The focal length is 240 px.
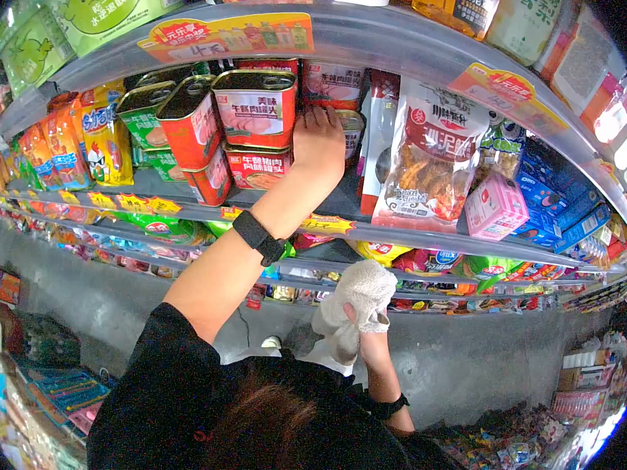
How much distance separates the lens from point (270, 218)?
0.236 m

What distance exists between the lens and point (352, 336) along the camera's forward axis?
13.46 inches

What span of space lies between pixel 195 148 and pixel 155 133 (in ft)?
0.312

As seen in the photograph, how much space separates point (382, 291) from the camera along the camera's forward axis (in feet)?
1.056

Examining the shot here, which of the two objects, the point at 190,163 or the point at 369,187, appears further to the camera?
the point at 369,187

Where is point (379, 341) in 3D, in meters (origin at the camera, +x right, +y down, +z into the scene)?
(0.098, 0.155, 0.318)

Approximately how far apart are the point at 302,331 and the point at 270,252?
109.3 cm

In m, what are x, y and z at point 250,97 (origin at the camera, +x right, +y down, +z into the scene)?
(-0.068, -0.152, 0.228)

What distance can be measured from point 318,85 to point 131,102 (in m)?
0.273

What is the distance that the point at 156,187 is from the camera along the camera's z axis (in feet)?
1.225

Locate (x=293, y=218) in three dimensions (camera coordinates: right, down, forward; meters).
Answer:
(-0.021, -0.017, 0.250)

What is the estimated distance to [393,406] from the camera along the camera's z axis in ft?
1.008

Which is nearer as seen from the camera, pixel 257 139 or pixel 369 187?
pixel 257 139

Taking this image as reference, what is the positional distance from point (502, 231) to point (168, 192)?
1.968 feet

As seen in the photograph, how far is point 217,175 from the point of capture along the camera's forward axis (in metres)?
0.321

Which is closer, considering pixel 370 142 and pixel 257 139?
pixel 257 139

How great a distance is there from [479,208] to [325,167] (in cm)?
28.6

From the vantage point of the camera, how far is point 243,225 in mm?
235

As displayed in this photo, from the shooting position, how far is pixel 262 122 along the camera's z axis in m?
0.261

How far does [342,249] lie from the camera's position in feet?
1.960

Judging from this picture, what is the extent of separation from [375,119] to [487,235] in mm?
284
